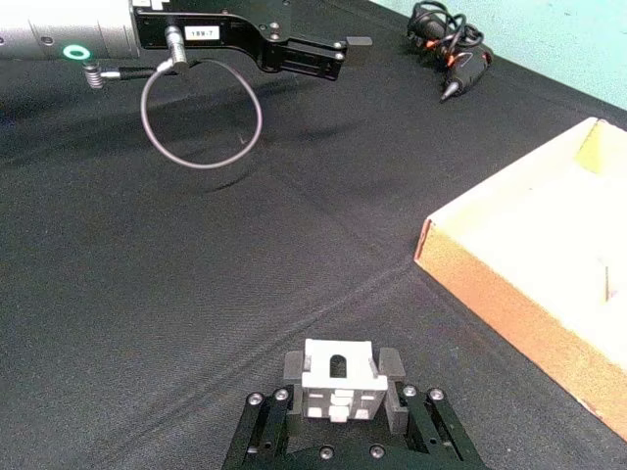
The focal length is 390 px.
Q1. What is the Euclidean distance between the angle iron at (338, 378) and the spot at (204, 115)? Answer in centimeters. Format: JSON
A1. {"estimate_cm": 28.9}

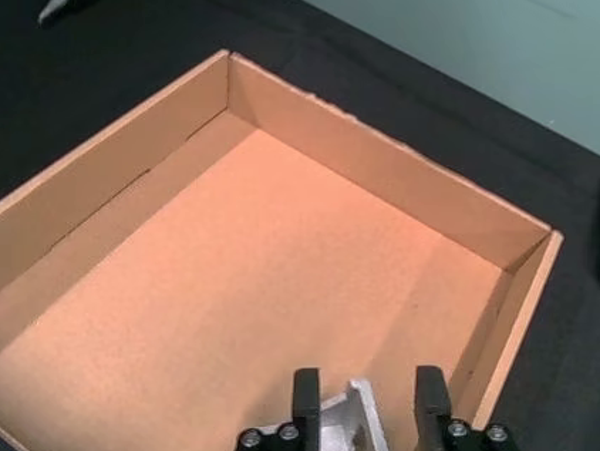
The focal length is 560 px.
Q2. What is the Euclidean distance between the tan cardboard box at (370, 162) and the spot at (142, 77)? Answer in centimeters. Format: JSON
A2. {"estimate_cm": 15.1}

